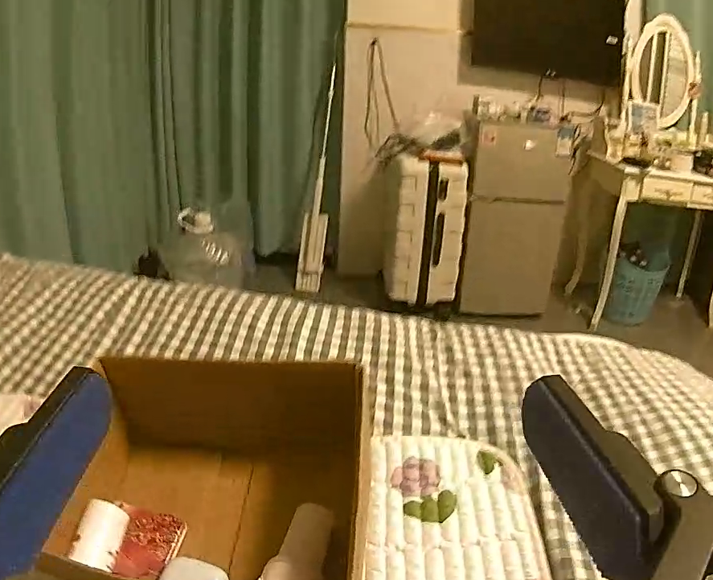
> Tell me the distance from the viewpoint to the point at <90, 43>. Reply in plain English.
Seen from the camera, the point at <90, 43> lies at a depth of 1.47 m.
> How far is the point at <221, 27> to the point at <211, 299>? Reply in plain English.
From the point at <221, 27> to the point at <211, 299> it is 1.87 m.
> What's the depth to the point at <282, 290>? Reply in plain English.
Seen from the camera, the point at <282, 290> lies at a depth of 2.20 m.
